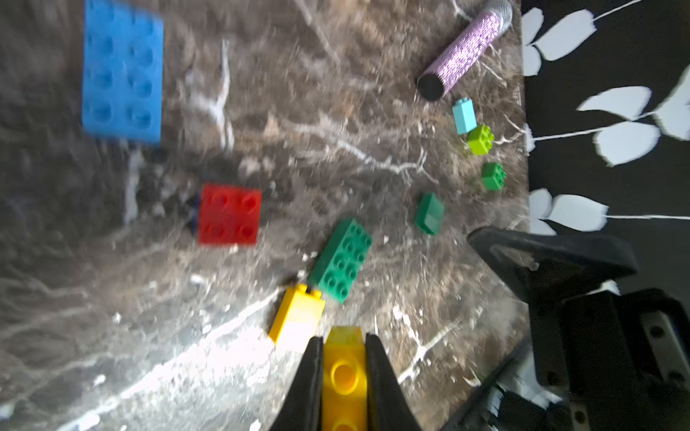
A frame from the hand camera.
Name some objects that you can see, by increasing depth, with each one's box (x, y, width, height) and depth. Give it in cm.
1. light blue toy brick: [82, 0, 82, 145], 12.6 cm
2. red toy brick: [198, 184, 64, 61], 14.1 cm
3. green toy brick: [308, 219, 64, 84], 20.8 cm
4. green toy brick: [415, 192, 29, 44], 29.8 cm
5. light blue toy brick: [452, 98, 25, 37], 35.0 cm
6. purple glitter tube: [417, 0, 95, 101], 35.0 cm
7. lime green toy brick: [468, 124, 26, 31], 37.3 cm
8. lime green toy brick: [482, 163, 25, 28], 40.0 cm

